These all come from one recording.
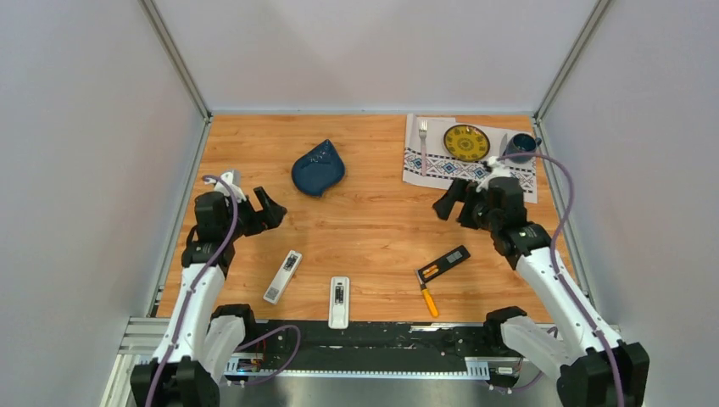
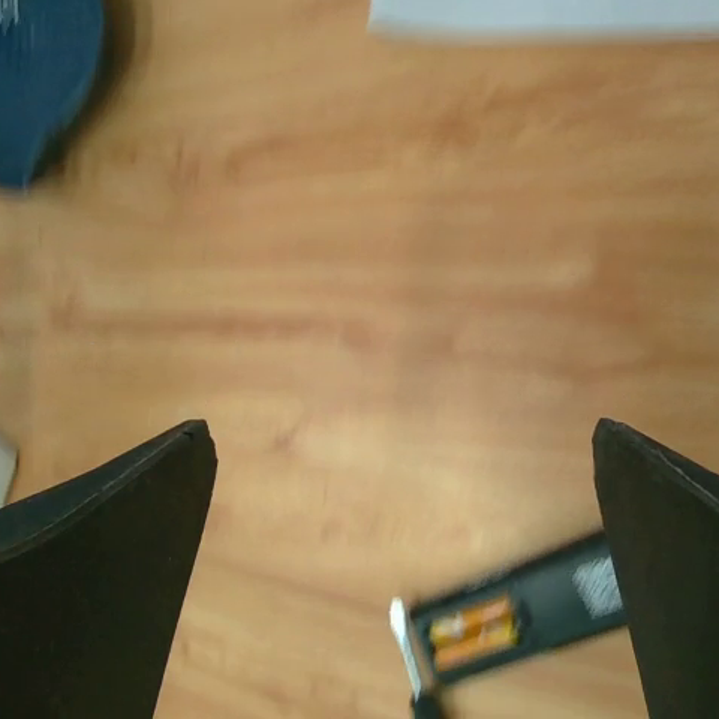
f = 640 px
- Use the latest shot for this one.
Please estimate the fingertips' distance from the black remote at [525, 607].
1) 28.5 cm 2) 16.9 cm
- 2
